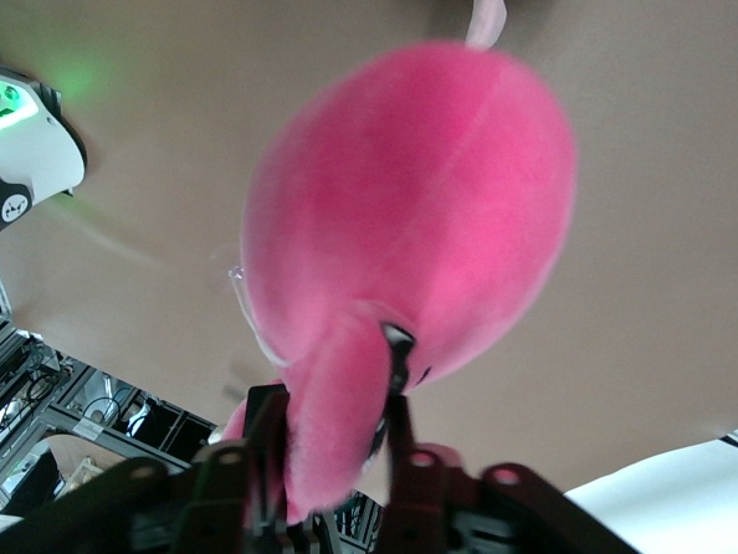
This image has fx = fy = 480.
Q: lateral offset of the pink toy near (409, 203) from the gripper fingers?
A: Estimate: 24 millimeters right.
